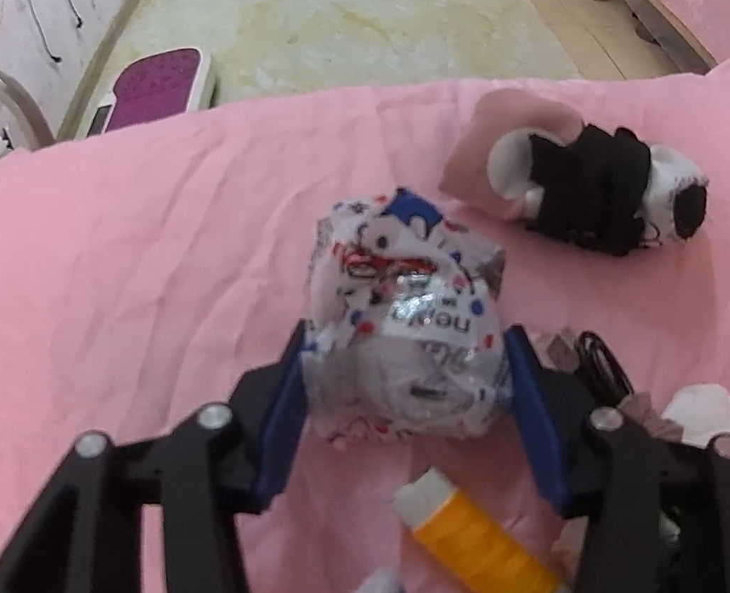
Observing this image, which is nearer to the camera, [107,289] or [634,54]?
[107,289]

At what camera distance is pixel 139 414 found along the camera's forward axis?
11.8 cm

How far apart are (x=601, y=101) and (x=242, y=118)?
156mm

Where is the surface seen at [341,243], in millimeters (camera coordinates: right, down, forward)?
(-6, -13, 107)

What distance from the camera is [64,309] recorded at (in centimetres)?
13.1

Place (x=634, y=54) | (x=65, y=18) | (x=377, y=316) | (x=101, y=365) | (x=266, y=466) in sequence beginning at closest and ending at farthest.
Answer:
1. (x=266, y=466)
2. (x=377, y=316)
3. (x=101, y=365)
4. (x=65, y=18)
5. (x=634, y=54)

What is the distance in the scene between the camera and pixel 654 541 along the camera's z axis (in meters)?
0.048

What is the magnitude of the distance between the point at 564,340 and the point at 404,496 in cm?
6.1

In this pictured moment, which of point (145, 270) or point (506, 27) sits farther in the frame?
point (506, 27)

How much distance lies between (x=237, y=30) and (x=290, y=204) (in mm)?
1627

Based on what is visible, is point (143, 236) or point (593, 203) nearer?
point (593, 203)

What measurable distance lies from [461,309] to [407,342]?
0.016m

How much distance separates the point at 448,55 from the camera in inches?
49.75

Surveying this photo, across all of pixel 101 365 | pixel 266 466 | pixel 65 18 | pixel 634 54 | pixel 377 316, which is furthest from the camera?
pixel 634 54

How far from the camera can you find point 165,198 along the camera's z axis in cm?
14.7

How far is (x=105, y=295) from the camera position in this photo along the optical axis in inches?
5.25

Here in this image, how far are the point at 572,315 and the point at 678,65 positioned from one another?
1.701 meters

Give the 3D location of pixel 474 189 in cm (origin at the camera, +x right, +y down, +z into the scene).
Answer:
(3.4, -3.3, 12.8)

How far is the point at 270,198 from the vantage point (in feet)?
0.477

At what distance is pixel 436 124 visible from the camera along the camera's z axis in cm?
15.6

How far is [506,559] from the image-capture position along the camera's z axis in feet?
0.296

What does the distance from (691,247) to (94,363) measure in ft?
0.722

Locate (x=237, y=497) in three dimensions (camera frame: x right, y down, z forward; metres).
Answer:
(-0.023, 0.037, 0.071)
